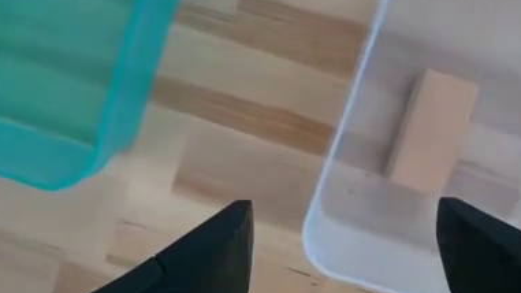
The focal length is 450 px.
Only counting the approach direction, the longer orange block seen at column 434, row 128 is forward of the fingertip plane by 4.9 inches.
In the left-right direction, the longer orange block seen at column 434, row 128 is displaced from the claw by 2.2 inches right.
